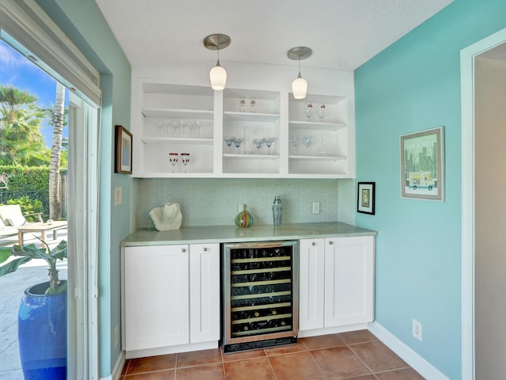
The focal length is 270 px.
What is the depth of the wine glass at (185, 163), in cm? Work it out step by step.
Edges: (185, 152), (186, 172)
Actual size ~ 18.5 cm
Apparent size = sqrt((186 - 185)**2 + (172 - 152)**2) = 20 px
Depth = focal length * actual size / apparent size = 270 * 18.5 / 20 = 249.8 cm
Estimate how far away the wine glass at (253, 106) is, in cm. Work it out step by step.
Edges: (253, 98), (252, 112)
Actual size ~ 14.1 cm
Apparent size = sqrt((253 - 252)**2 + (112 - 98)**2) = 14 px
Depth = focal length * actual size / apparent size = 270 * 14.1 / 14 = 271.9 cm
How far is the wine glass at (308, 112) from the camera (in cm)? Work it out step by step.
Edges: (309, 103), (309, 121)
Actual size ~ 18.0 cm
Apparent size = 121 - 103 = 18 px
Depth = focal length * actual size / apparent size = 270 * 18.0 / 18 = 270.0 cm
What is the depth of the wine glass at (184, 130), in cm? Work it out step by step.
Edges: (184, 120), (184, 137)
Actual size ~ 16.0 cm
Apparent size = 137 - 120 = 17 px
Depth = focal length * actual size / apparent size = 270 * 16.0 / 17 = 254.1 cm
